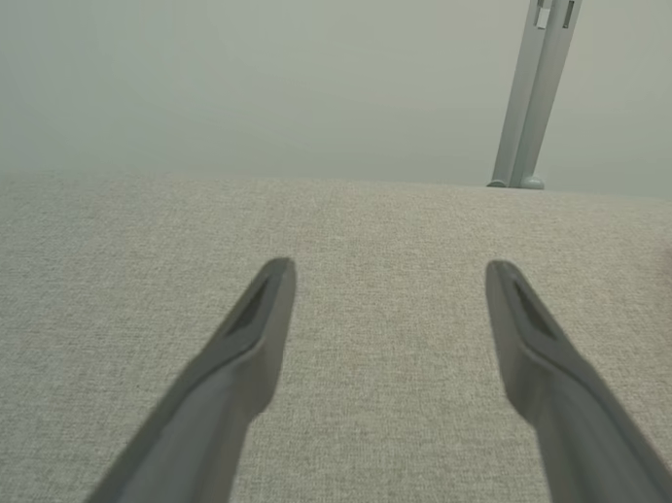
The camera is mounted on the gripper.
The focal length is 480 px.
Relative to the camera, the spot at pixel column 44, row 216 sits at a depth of 345 mm.
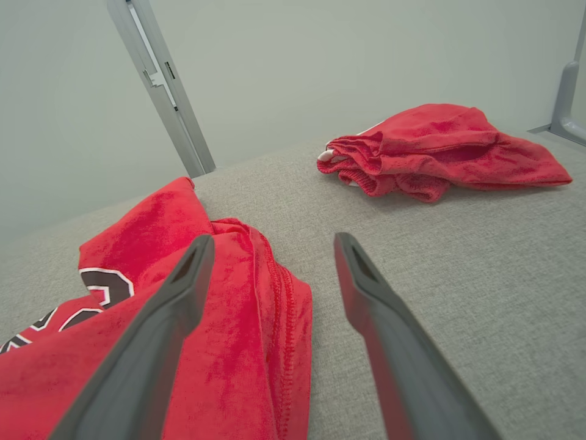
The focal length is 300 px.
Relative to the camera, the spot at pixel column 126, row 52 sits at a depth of 574 mm.
